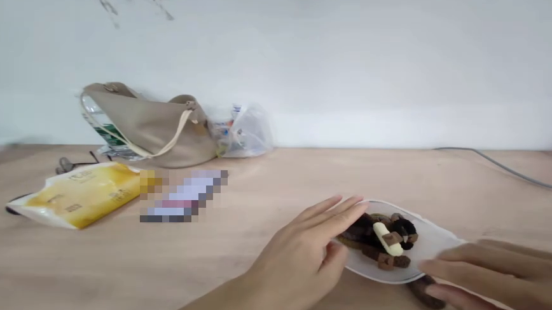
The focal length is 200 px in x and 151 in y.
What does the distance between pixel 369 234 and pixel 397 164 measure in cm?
29.1

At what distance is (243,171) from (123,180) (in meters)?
0.21

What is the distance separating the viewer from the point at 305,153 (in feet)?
1.83

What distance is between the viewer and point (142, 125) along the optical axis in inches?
18.68

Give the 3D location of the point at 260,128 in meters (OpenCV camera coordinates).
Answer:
(-0.033, -0.087, 0.544)

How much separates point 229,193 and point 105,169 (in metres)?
0.23

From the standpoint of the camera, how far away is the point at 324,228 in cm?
15.2

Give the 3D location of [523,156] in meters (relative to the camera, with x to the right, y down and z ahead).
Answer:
(0.666, -0.003, 0.397)

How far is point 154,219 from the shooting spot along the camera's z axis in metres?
0.42

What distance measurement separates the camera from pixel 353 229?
0.756 feet

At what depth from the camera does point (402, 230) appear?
22.6cm

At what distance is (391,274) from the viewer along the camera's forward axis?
0.17 meters

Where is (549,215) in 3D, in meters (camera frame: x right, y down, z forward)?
(0.438, 0.127, 0.214)

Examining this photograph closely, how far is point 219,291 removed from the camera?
15.2 cm

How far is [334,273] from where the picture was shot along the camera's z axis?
136 mm

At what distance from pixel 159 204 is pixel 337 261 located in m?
0.38
